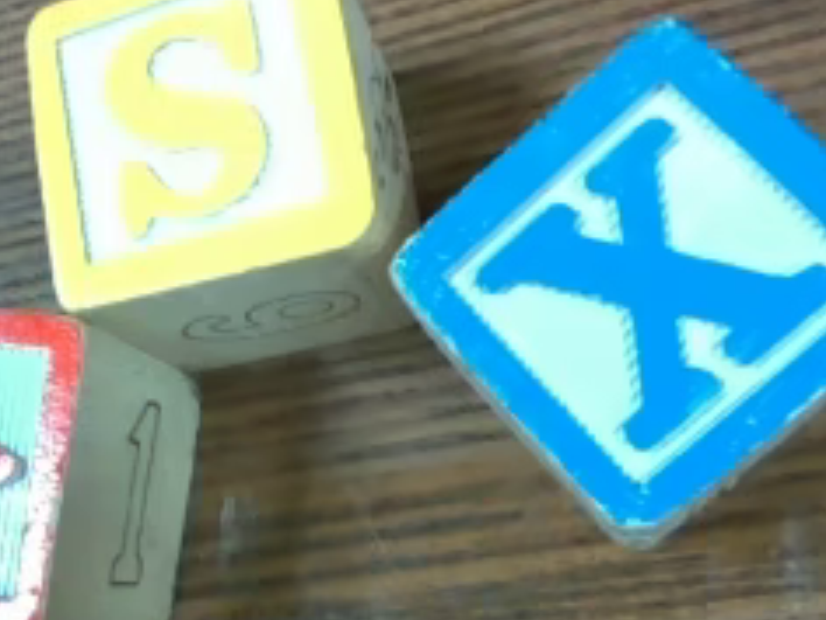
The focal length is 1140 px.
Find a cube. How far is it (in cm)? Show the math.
Pixel: (666, 274)
Opposite edges: (506, 420), (816, 141)
Apparent span = sqrt((816 - 506)^2 + (420 - 141)^2) = 417 px
True span ≈ 3.0 cm
Distance = focal length * true span / apparent span = 1140 * 3.0 / 417 = 8.2 cm
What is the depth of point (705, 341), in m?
0.084
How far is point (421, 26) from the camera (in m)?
0.125
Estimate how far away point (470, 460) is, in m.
0.118
